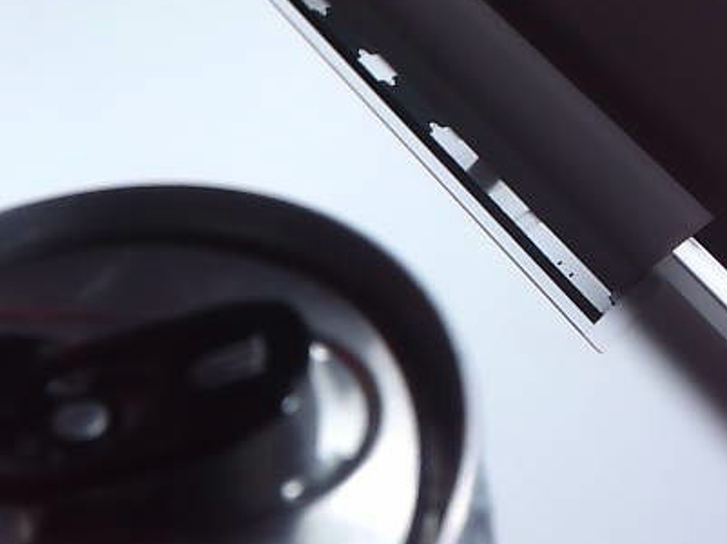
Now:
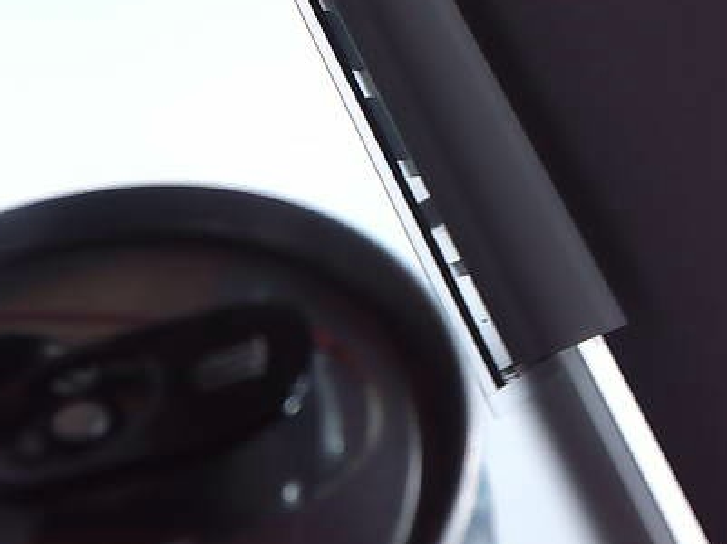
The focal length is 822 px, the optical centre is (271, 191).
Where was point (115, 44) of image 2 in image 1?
[107, 108]
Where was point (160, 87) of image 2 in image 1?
[162, 135]
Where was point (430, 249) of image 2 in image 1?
[487, 209]
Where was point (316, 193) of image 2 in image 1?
[348, 186]
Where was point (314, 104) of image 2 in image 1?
[324, 102]
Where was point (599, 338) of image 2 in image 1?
[691, 243]
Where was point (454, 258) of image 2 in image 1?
[521, 210]
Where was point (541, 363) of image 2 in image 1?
[638, 284]
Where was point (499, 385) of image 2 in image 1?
[595, 317]
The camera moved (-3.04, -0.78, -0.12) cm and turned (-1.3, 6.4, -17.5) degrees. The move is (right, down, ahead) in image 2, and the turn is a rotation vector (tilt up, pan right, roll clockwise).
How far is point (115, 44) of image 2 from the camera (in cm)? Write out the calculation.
Match in image 1: (107, 108)
Lens distortion: small
Without the rotation = (107, 108) rotated by (1.3, -6.4, 17.5) degrees = (47, 26)
Parallax in x = 47 - 115 = -68 px
Pixels from centre = 47 - 271 = -224 px
Depth = (focal length · move right - pixels from centre · move ahead) / parallax = (822 · (-3.04) - (-224) · (-0.12)) / (-68) = (-2498.88 - 26.88) / (-68) = -2525.76 / (-68) = 37.1 cm
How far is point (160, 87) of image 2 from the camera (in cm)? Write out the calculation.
Match in image 1: (162, 135)
Lens distortion: small
Without the rotation = (162, 135) rotated by (1.3, -6.4, 17.5) degrees = (93, 70)
Parallax in x = 93 - 160 = -67 px
Pixels from centre = 93 - 271 = -178 px
Depth = (focal length · move right - pixels from centre · move ahead) / parallax = (822 · (-3.04) - (-178) · (-0.12)) / (-67) = (-2498.88 - 21.36) / (-67) = -2520.24 / (-67) = 37.6 cm
